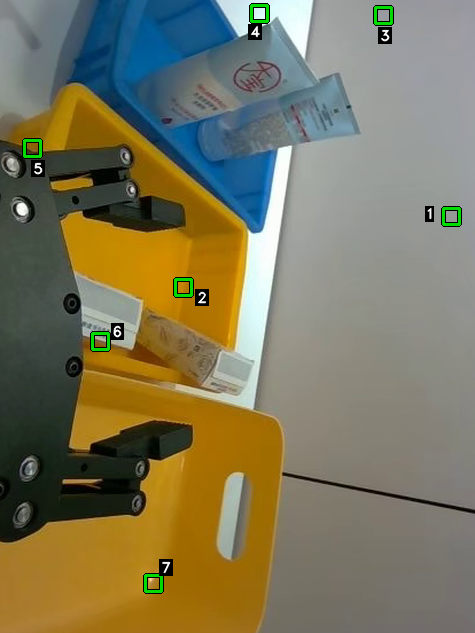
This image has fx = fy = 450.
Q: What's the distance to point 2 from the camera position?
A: 47.7cm
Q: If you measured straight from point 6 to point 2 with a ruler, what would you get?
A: 22.2cm
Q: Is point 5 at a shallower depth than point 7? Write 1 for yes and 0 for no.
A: 1
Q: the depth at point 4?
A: 61.7cm
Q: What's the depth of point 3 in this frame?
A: 67.7cm
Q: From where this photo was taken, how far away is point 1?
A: 53.1cm
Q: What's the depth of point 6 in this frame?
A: 26.1cm
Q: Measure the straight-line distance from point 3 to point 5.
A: 63.1cm
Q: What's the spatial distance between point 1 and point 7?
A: 51.2cm
